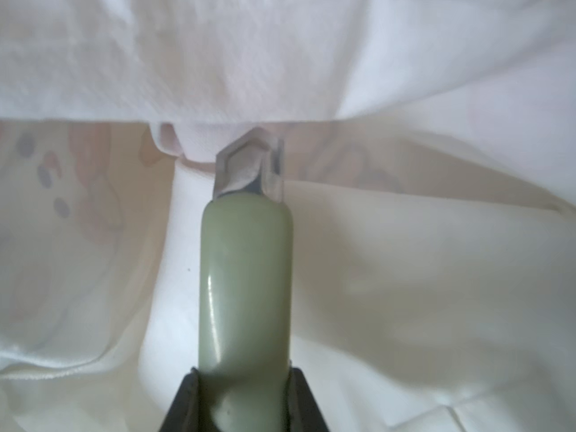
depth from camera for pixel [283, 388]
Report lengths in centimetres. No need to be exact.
Approximately 8 centimetres.
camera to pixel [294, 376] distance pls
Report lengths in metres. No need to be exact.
Approximately 0.08 metres.
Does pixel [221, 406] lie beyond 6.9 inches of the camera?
No.
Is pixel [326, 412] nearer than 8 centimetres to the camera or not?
No.
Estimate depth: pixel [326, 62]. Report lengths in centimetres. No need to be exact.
Approximately 7 centimetres.
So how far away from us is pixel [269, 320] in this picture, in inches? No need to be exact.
Approximately 3 inches.
